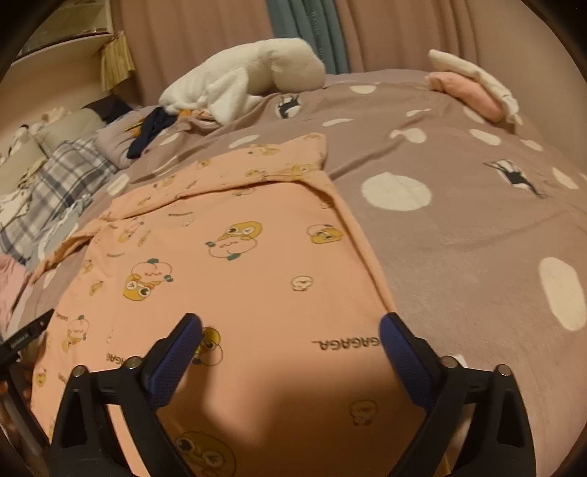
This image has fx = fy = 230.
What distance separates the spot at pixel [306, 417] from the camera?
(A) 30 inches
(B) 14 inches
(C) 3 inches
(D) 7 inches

C

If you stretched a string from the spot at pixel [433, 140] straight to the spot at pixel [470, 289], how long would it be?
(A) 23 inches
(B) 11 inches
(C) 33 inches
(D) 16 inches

B

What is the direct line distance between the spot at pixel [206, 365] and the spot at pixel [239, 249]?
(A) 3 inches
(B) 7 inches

A

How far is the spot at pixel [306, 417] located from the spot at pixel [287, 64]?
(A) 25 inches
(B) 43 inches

A

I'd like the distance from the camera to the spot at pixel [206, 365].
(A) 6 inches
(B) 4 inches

B

